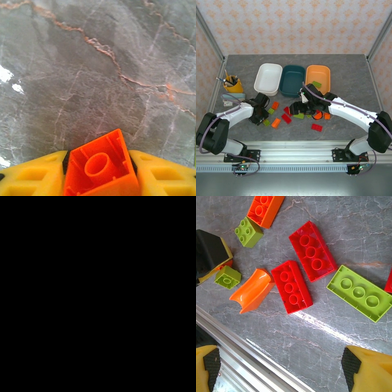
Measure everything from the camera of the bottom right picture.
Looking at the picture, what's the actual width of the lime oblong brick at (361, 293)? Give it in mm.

31 mm

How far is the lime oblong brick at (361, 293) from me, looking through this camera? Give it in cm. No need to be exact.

17 cm

